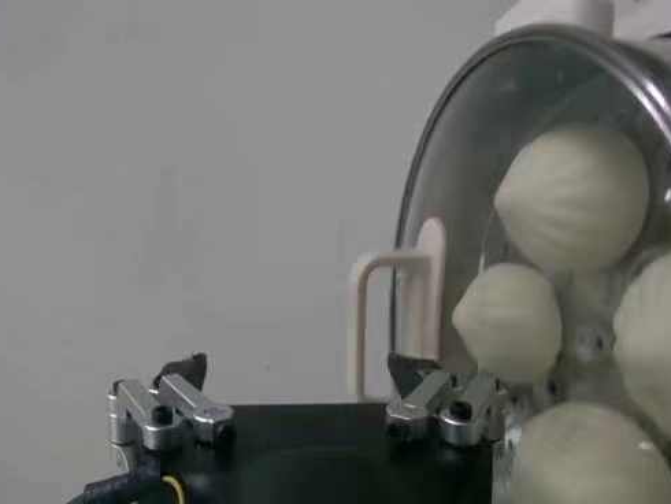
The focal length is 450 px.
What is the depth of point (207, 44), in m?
0.531
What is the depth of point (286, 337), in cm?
53.6
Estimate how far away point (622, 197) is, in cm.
21.2
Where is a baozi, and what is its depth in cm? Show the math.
Location: (573, 196)
Edges: (571, 128), (571, 270)
Apparent span = 270 - 128 = 142 px
Real span: about 7.4 cm
Distance from the camera = focal length * real span / apparent span = 450 * 7.4 / 142 = 23.5 cm
